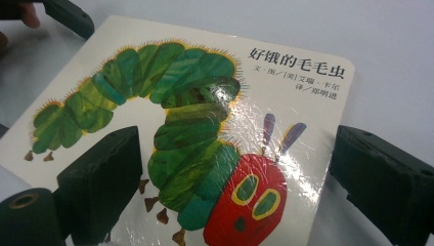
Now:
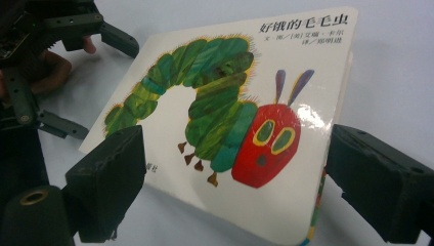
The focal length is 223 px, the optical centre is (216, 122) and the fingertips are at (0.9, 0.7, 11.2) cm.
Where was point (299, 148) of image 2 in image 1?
[281, 222]
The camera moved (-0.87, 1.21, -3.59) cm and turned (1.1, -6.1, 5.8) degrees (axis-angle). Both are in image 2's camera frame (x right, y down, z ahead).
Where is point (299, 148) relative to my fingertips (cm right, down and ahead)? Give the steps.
In image 1: (281, 222)
Lens distortion: small
Without the rotation = (281, 222) rotated by (-1.1, 6.1, -5.8) degrees = (319, 223)
Shift in y = 223 − 148 = 75 px
Pixels from centre = 223 − 122 = 101 px
Depth = (focal length × move down − pixels from centre × move ahead) / shift = (223 × 1.21 − 101 × (-3.59)) / 75 = (269.83 − (-362.59)) / 75 = 632.42 / 75 = 8.4 cm
Right of the camera = (x − centre x) × depth / focal length = (299 − 216) × 8.4 / 223 = 3.1 cm
Down from the camera = (y − centre y) × depth / focal length = (148 − 122) × 8.4 / 223 = 1.0 cm
Offset = (right, down, depth) − fingertips = (3.1, 1.0, 8.4) − (0.9, 0.7, 11.2) = (2.2, 0.3, -2.8) cm
Between the fingers? maybe
